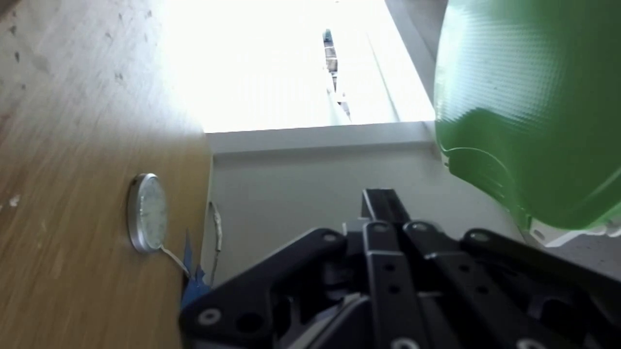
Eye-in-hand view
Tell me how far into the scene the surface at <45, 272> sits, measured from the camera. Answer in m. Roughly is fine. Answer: 0.14
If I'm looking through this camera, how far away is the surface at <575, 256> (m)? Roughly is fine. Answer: 0.42
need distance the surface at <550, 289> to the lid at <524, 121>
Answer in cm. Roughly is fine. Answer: 17
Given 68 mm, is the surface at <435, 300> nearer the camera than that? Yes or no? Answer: No.
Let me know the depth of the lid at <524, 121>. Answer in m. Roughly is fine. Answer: 0.24
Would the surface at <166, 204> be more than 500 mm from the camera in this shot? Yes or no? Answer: No.
